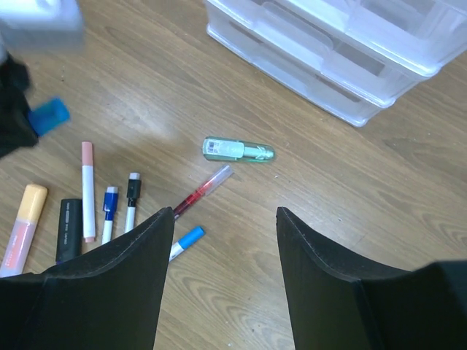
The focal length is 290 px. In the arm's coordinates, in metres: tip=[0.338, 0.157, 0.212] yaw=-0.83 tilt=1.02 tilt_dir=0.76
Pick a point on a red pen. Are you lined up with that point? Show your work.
Red pen: pixel (226, 170)
Spot straight below the gripper: (236, 217)
Error right in the image ≈ -0.010 m
Error up in the image ≈ 0.055 m
Image right, in the arm's axes = (cos(yaw), sin(yaw)) = (cos(-0.83), sin(-0.83)) = (0.675, -0.738)
Image up, in the arm's axes = (-sin(yaw), cos(yaw)) = (0.738, 0.675)
Move = error right × image right + error up × image up = -0.010 × (0.675, -0.738) + 0.055 × (0.738, 0.675) = (0.034, 0.045) m
Goal = tip + move = (0.338, 0.157) + (0.034, 0.045) = (0.372, 0.202) m
Distance to move = √(0.034² + 0.045²) = 0.056 m
Lined up (within 0.02 m)? 0.056 ≥ 0.02, so no
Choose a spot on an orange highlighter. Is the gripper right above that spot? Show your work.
Orange highlighter: pixel (33, 200)
Spot straight below the gripper: (236, 217)
Error right in the image ≈ -0.240 m
Error up in the image ≈ 0.022 m
Image right, in the arm's axes = (cos(yaw), sin(yaw)) = (cos(-0.83), sin(-0.83)) = (0.675, -0.738)
Image up, in the arm's axes = (-sin(yaw), cos(yaw)) = (0.738, 0.675)
Move = error right × image right + error up × image up = -0.240 × (0.675, -0.738) + 0.022 × (0.738, 0.675) = (-0.146, 0.192) m
Goal = tip + move = (0.338, 0.157) + (-0.146, 0.192) = (0.192, 0.349) m
Distance to move = √((-0.146)² + 0.192²) = 0.241 m
Lined up (within 0.02 m)? 0.241 ≥ 0.02, so no
